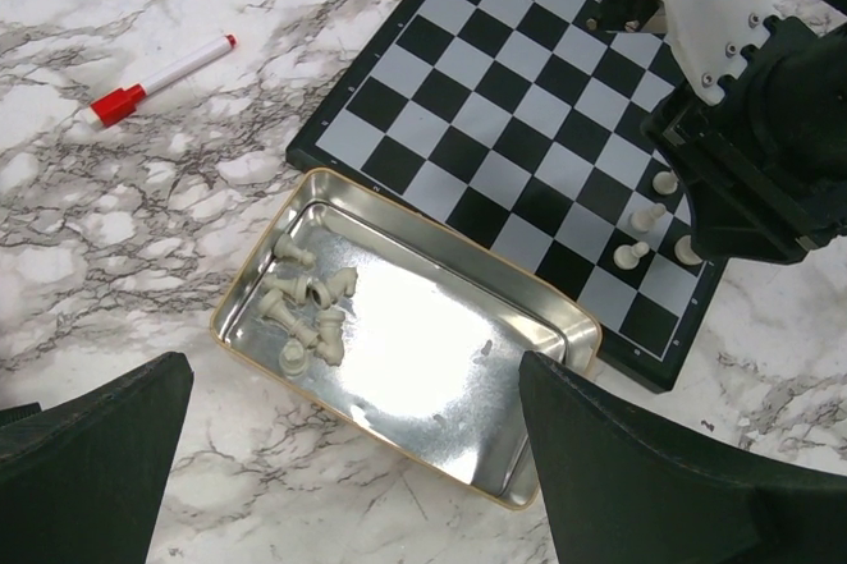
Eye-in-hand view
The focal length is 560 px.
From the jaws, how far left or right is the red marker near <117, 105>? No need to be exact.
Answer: 16 cm to the left
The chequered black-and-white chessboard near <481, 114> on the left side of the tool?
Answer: no
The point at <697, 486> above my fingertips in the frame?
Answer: no
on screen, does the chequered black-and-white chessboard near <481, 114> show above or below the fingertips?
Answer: above
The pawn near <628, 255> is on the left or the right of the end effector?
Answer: right
